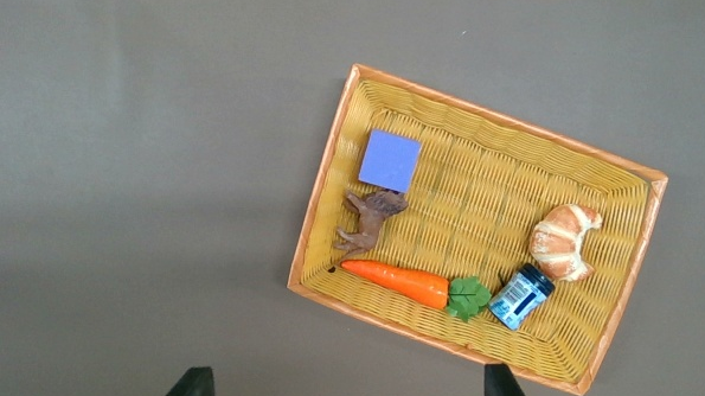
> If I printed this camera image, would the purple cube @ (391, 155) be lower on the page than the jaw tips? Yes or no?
No
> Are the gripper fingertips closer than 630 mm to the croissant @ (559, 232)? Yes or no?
Yes
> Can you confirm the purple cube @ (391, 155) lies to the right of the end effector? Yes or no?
Yes
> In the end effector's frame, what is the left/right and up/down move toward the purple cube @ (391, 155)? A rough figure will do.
Right 3 cm, then up 7 cm
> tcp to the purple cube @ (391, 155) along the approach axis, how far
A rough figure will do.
37 cm
